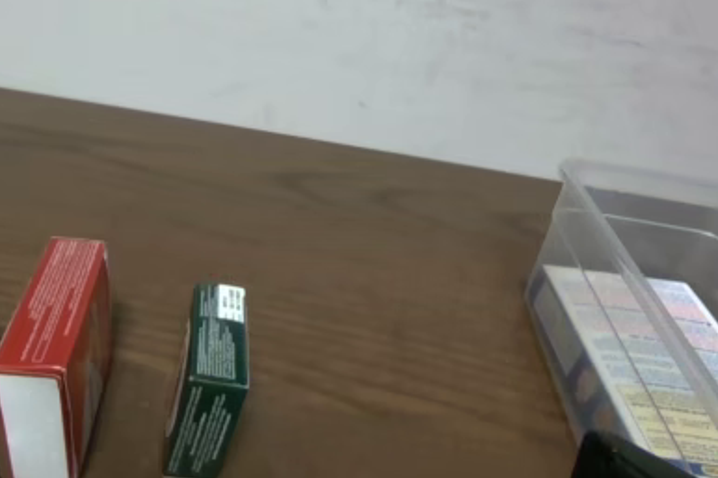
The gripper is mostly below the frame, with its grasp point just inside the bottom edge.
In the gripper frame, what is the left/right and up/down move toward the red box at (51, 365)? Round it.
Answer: 8 cm to the left, then 6 cm down.
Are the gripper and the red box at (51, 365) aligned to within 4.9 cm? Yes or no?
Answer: No.
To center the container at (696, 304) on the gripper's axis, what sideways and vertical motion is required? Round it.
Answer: 27 cm to the right, then 13 cm down.
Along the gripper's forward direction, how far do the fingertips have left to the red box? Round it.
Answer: About 11 cm.
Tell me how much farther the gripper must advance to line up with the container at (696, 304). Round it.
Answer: About 26 cm.
